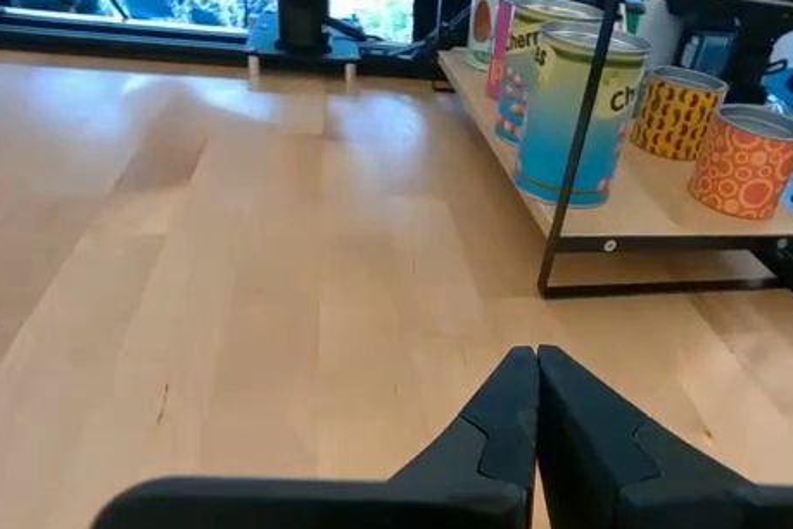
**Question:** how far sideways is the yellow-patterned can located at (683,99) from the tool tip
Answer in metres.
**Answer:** It comes to 0.148 metres right.

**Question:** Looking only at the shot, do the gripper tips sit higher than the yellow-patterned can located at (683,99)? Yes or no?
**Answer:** No.

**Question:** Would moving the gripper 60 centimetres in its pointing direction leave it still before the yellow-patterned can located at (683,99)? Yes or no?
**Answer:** No

